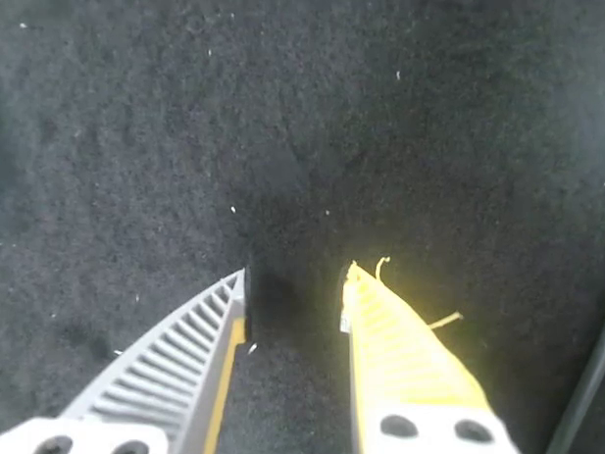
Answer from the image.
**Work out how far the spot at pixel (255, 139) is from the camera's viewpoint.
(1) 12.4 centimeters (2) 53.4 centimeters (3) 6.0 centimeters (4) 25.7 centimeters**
(1)

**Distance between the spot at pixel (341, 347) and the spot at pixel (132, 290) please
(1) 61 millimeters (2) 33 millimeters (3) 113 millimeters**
(1)

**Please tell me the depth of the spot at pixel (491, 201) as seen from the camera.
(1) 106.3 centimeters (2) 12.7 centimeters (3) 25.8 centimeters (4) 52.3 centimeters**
(2)

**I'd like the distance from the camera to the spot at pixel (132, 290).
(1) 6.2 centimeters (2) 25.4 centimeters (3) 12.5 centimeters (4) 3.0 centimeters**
(3)

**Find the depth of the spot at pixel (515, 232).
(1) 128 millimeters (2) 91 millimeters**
(1)

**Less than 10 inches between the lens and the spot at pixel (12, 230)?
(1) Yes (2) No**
(1)

